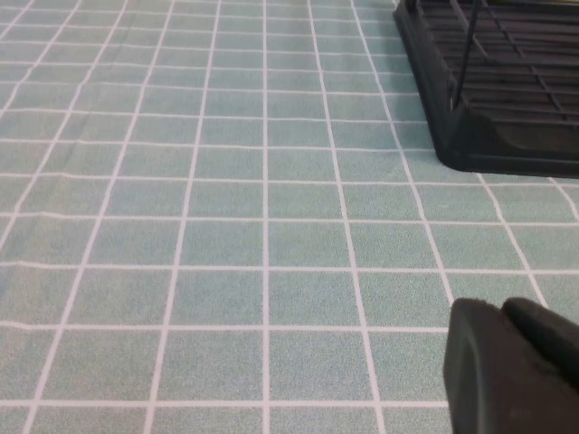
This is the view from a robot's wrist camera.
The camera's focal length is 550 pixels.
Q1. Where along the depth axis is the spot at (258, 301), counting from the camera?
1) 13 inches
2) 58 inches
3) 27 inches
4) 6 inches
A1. 1

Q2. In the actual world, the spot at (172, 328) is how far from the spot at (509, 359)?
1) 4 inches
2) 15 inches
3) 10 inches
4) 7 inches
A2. 3

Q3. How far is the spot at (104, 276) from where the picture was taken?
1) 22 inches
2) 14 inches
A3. 2

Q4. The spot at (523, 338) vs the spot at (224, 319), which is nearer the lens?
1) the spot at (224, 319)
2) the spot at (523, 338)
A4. 2

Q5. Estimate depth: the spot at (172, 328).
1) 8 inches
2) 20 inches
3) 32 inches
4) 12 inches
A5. 4

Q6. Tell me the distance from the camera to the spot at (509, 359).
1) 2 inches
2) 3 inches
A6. 2

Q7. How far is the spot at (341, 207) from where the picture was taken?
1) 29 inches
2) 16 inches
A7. 2

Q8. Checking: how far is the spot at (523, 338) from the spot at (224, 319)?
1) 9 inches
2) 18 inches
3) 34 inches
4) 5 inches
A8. 1

